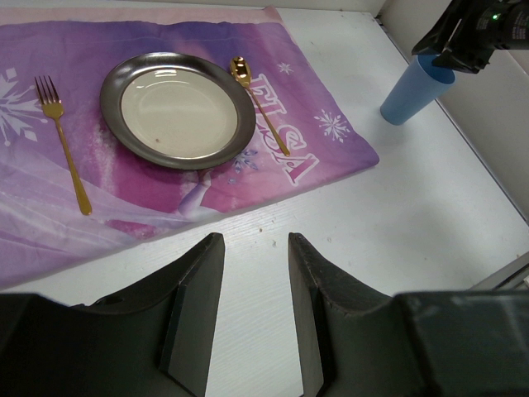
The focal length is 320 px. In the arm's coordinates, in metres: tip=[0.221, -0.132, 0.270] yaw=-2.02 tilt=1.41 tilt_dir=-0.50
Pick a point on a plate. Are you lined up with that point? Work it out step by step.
Plate: at (175, 107)
Where the gripper would land if it went straight down: (190, 325)
Gap right in the image ~ -0.057 m
Gap up in the image ~ 0.312 m
Image right, in the arm's axes = (cos(yaw), sin(yaw)) = (cos(-2.02), sin(-2.02)) = (-0.434, -0.901)
Image up, in the arm's axes = (-sin(yaw), cos(yaw)) = (0.901, -0.434)
Move = gap right * image right + gap up * image up = -0.057 * (-0.434, -0.901) + 0.312 * (0.901, -0.434) = (0.306, -0.084) m
New position = tip + move = (0.221, -0.132) + (0.306, -0.084) = (0.527, -0.216) m
Distance to move = sqrt(0.306**2 + (-0.084)**2) = 0.317 m
Lined up (within 0.02 m)? 0.317 >= 0.02, so no
